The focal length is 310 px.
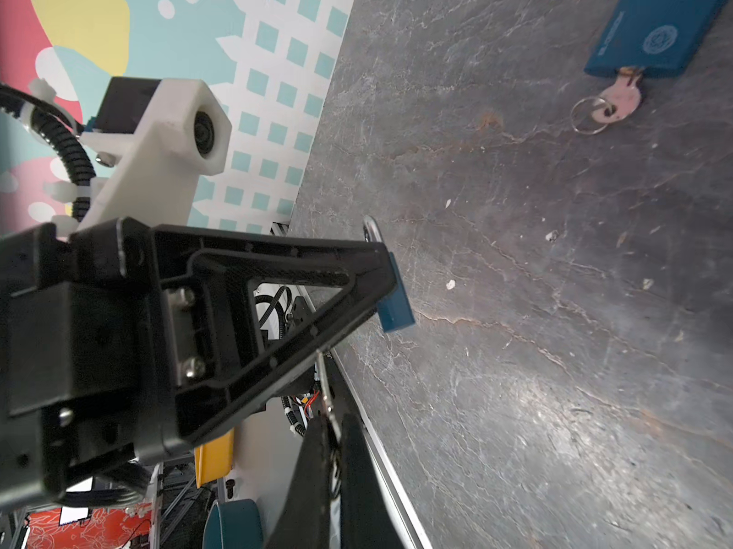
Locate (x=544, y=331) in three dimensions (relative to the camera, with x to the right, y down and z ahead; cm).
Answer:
(9.9, 2.9, 18.6)

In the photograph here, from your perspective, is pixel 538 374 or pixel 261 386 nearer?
pixel 261 386

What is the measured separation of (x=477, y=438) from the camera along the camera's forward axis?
0.700ft

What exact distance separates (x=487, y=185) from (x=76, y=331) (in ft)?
0.750

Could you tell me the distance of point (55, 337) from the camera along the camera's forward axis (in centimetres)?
7.0

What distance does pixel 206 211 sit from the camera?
1.726 ft

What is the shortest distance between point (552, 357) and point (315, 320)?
0.483ft

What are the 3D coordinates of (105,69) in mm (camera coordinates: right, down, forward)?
(-353, -260, 372)

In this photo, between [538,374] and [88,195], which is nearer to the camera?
[88,195]

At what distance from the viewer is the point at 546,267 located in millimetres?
187

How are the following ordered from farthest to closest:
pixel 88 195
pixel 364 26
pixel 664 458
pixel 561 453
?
pixel 364 26 → pixel 561 453 → pixel 664 458 → pixel 88 195

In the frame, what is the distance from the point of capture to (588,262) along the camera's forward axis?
0.564ft

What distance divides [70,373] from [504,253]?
215mm

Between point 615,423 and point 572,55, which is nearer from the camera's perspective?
point 615,423

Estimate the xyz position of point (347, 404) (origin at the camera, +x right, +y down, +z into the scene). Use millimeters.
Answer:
(-22, 125, 323)

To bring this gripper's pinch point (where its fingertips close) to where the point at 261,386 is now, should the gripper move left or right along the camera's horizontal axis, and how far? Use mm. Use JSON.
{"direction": "left", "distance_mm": 20}

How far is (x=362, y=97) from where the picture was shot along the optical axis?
1.195 feet

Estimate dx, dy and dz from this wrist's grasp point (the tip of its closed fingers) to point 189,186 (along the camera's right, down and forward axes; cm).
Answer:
(-7.4, -8.7, 4.3)

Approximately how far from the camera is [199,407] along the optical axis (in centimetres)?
8.7

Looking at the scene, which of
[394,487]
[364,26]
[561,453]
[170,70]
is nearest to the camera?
[561,453]

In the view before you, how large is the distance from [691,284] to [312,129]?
52.8cm

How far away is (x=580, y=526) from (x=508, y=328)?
9.3 centimetres

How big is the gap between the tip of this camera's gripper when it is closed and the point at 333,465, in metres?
0.021

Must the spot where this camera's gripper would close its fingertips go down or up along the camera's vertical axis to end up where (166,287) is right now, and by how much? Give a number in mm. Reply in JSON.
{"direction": "up", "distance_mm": 43}

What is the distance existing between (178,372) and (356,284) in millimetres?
58

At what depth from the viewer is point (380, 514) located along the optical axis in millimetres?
62

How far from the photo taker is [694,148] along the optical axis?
0.144 meters
